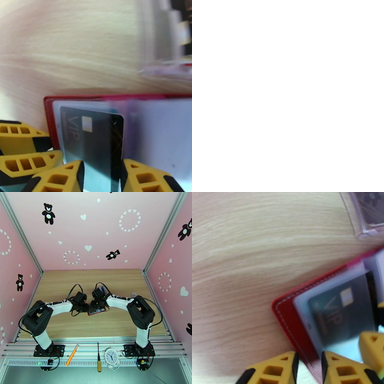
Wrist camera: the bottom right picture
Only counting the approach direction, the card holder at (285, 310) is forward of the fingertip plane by 0.4 inches.
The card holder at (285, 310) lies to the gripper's left.
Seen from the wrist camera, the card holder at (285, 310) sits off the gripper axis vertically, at 1.4 inches up.
